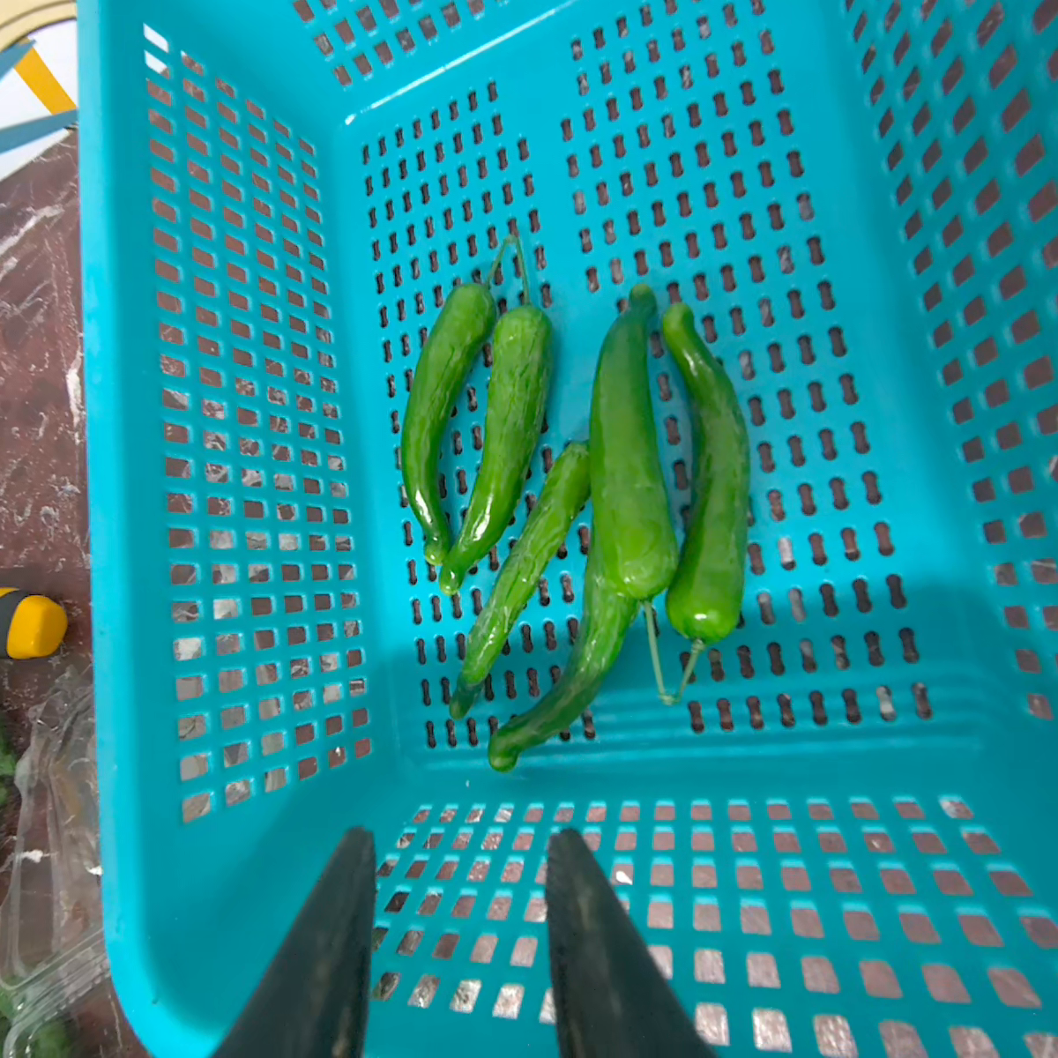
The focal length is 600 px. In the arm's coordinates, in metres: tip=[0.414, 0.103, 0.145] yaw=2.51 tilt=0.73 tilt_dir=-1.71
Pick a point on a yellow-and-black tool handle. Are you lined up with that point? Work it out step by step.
Yellow-and-black tool handle: pixel (9, 622)
Spot straight below the gripper: (599, 733)
Offset right in the image ≈ -0.306 m
Offset up in the image ≈ 0.035 m
Image right, in the arm's axes = (cos(yaw), sin(yaw)) = (cos(2.51), sin(2.51)) = (-0.807, 0.590)
Image up, in the arm's axes = (-sin(yaw), cos(yaw)) = (-0.590, -0.807)
Move = offset right × image right + offset up × image up = -0.306 × (-0.807, 0.590) + 0.035 × (-0.590, -0.807) = (0.226, -0.209) m
Goal = tip + move = (0.414, 0.103) + (0.226, -0.209) = (0.640, -0.106) m
Length of the move = √(0.226² + (-0.209)²) = 0.308 m
Lined up (within 0.02 m)? 0.308 ≥ 0.02, so no
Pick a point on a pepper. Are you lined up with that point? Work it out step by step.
Pepper: pixel (562, 501)
Spot straight below the gripper: (599, 733)
Offset right in the image ≈ -0.006 m
Offset up in the image ≈ 0.074 m
Image right, in the arm's axes = (cos(yaw), sin(yaw)) = (cos(2.51), sin(2.51)) = (-0.807, 0.590)
Image up, in the arm's axes = (-sin(yaw), cos(yaw)) = (-0.590, -0.807)
Move = offset right × image right + offset up × image up = -0.006 × (-0.807, 0.590) + 0.074 × (-0.590, -0.807) = (-0.039, -0.063) m
Goal = tip + move = (0.414, 0.103) + (-0.039, -0.063) = (0.375, 0.040) m
Length of the move = √((-0.039)² + (-0.063)²) = 0.074 m
Lined up (within 0.02 m)? 0.074 ≥ 0.02, so no
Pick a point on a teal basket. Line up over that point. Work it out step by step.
Teal basket: pixel (956, 828)
Spot straight below the gripper: (599, 733)
Offset right in the image ≈ 0.093 m
Offset up in the image ≈ -0.012 m
Image right, in the arm's axes = (cos(yaw), sin(yaw)) = (cos(2.51), sin(2.51)) = (-0.807, 0.590)
Image up, in the arm's axes = (-sin(yaw), cos(yaw)) = (-0.590, -0.807)
Move = offset right × image right + offset up × image up = 0.093 × (-0.807, 0.590) + (-0.012) × (-0.590, -0.807) = (-0.068, 0.065) m
Goal = tip + move = (0.414, 0.103) + (-0.068, 0.065) = (0.346, 0.168) m
Length of the move = √((-0.068)² + 0.065²) = 0.094 m
Lined up before the move (within 0.02 m)? 0.094 ≥ 0.02, so no
